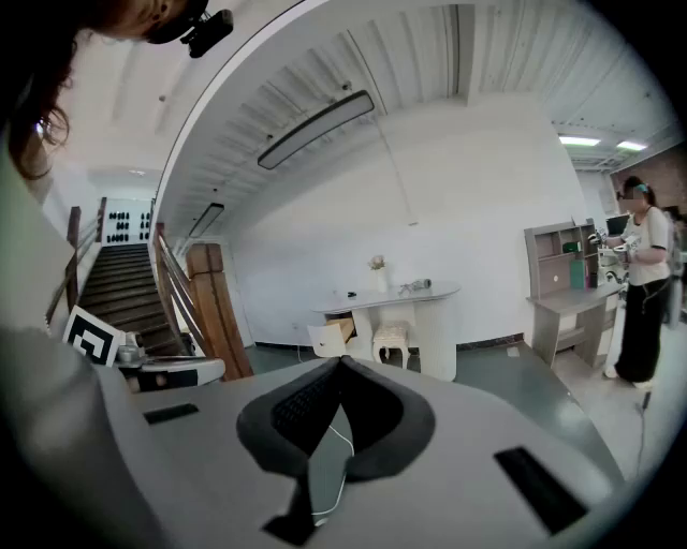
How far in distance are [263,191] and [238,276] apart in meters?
1.554

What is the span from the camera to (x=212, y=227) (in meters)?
2.726

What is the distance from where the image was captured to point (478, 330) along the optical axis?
1.190 m

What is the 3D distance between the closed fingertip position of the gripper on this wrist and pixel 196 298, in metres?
0.843

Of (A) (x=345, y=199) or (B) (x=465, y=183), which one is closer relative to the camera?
(B) (x=465, y=183)

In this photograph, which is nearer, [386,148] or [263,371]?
[386,148]

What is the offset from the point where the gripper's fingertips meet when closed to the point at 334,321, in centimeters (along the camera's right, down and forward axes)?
(-4.9, 30.8, 120.5)

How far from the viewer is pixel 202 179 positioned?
1.517m

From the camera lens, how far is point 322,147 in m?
1.664

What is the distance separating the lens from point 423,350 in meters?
1.039

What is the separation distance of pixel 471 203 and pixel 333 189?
138.7 cm

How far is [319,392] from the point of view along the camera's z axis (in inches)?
3.16

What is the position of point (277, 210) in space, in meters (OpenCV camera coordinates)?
(-0.888, -0.936, 2.081)

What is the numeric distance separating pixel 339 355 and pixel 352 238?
1133 millimetres

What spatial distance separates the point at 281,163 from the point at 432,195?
1874 mm

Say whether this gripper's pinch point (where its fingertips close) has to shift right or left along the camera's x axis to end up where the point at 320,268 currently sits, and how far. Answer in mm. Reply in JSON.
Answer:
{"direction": "left", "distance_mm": 235}

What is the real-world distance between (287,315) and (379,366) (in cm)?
232.4

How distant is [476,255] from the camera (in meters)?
1.152

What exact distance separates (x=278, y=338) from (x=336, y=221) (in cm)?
195.5

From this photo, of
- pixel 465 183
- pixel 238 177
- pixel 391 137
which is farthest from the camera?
pixel 238 177

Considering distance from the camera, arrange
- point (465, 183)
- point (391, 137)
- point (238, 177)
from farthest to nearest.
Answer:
point (238, 177)
point (391, 137)
point (465, 183)

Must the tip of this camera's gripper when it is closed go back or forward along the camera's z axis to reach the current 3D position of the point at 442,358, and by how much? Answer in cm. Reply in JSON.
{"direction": "forward", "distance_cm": 84.9}

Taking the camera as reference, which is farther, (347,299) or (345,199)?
(345,199)

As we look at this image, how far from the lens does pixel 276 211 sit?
208.9 centimetres

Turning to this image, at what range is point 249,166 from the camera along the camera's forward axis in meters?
1.677

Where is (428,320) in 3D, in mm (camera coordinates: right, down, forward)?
(582, 282, 982)

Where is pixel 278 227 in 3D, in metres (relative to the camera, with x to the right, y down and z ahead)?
(-0.863, -0.688, 2.101)
